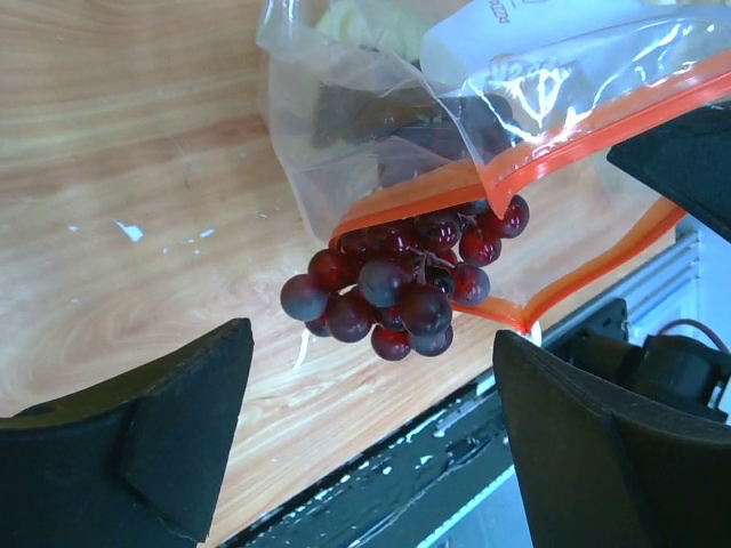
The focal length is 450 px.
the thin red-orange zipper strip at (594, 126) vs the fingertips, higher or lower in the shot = higher
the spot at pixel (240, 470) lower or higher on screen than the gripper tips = lower
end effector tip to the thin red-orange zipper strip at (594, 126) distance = 88 mm
